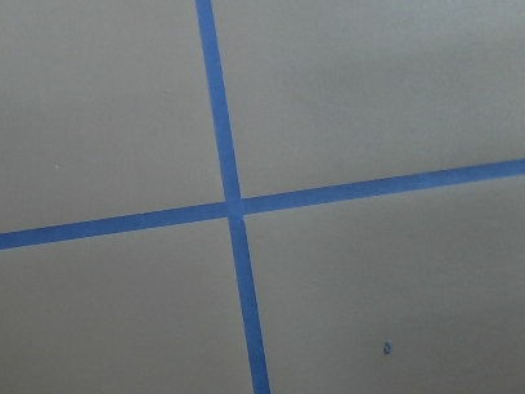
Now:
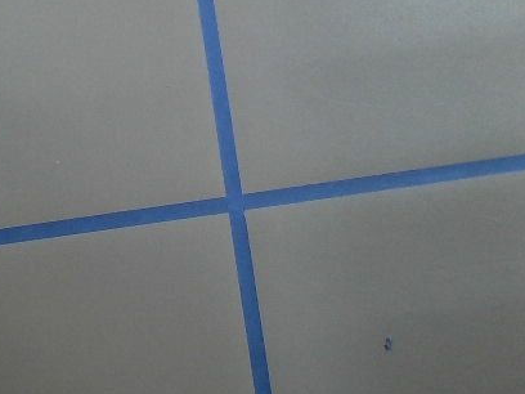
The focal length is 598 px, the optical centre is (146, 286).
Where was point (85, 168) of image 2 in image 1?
[84, 172]
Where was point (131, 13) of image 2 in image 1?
[130, 18]
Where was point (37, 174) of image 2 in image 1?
[37, 179]
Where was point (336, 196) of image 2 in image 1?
[335, 200]
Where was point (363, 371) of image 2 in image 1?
[362, 375]
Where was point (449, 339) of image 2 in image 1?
[448, 343]
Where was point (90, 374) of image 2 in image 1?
[90, 378]
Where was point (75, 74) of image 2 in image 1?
[74, 79]
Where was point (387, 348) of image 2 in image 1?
[387, 352]
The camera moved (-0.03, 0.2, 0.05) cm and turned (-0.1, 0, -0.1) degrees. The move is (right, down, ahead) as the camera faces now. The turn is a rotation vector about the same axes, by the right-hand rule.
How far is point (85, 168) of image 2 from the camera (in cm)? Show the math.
Match in image 1: (84, 172)
Lens distortion: small
Without the rotation = (84, 172) rotated by (0.1, 0, 0.1) degrees = (84, 171)
Shift in y = 171 - 168 = 3 px, too small to triangulate
Depth by eye ≈ 37.2 cm
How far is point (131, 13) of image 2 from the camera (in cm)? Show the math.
Match in image 1: (130, 18)
Lens distortion: small
Without the rotation = (130, 18) rotated by (0.1, 0, 0.1) degrees = (130, 17)
Shift in y = 17 - 13 = 4 px, too small to triangulate
Depth by eye ≈ 37.5 cm
